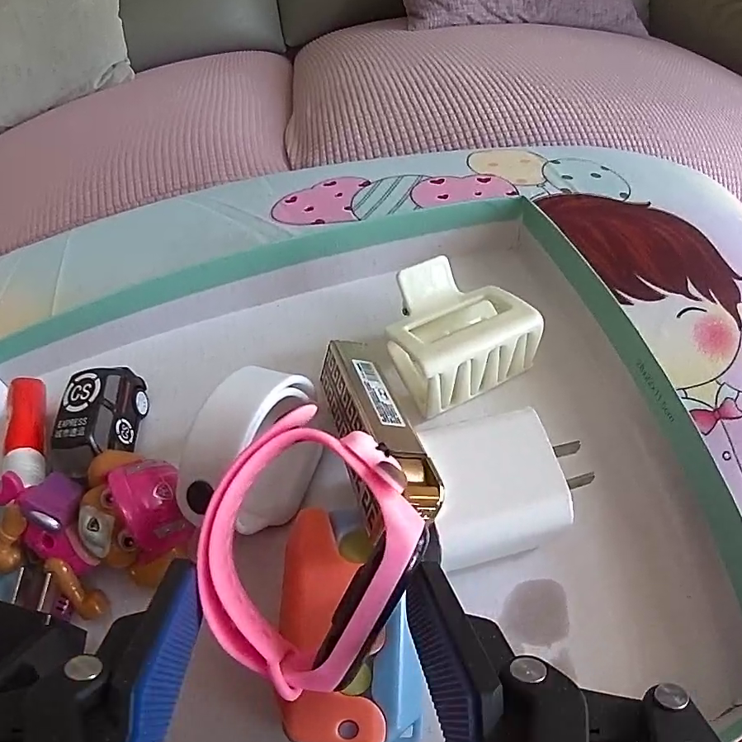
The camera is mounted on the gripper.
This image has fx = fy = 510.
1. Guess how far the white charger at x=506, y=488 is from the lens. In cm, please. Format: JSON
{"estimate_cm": 13.5}
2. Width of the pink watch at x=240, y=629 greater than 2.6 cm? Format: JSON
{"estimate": true}
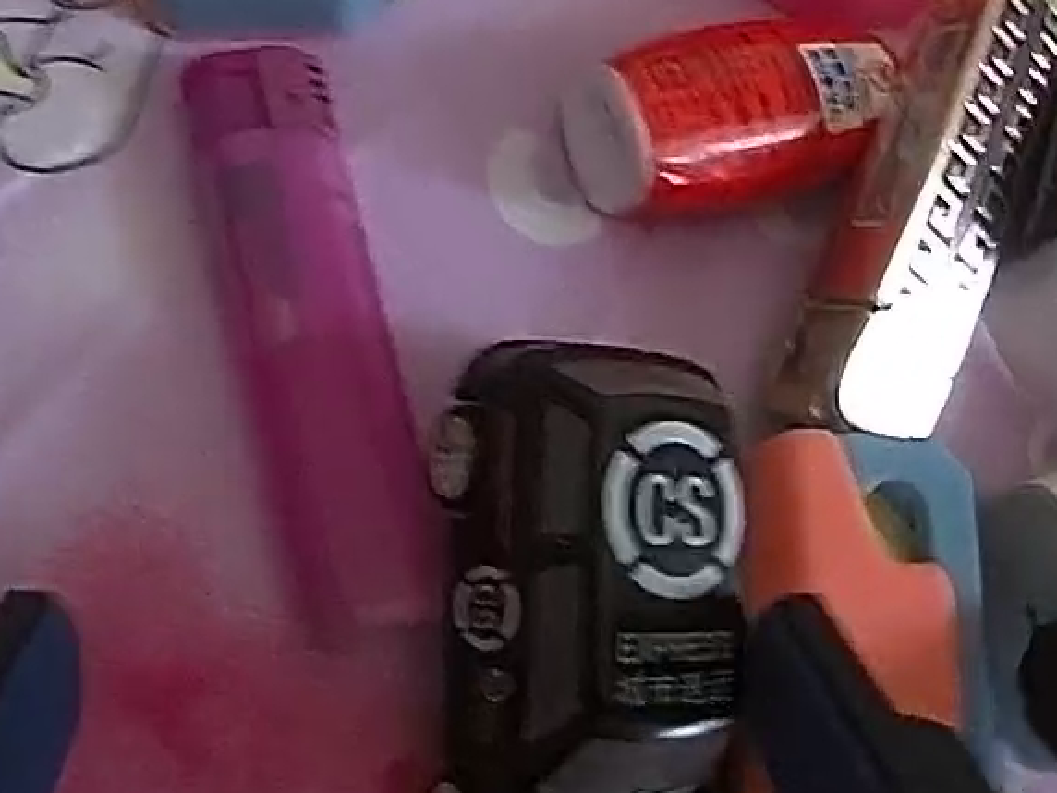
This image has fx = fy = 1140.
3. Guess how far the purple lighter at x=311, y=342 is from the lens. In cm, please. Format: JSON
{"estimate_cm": 14.1}
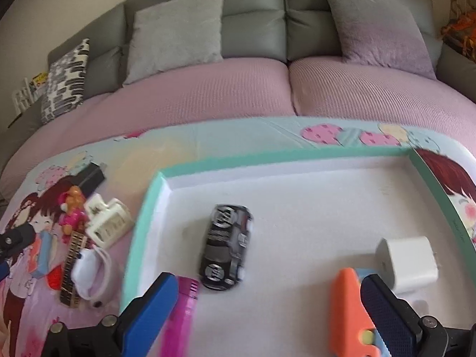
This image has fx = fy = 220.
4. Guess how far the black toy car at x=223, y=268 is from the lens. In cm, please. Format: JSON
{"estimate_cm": 15.3}
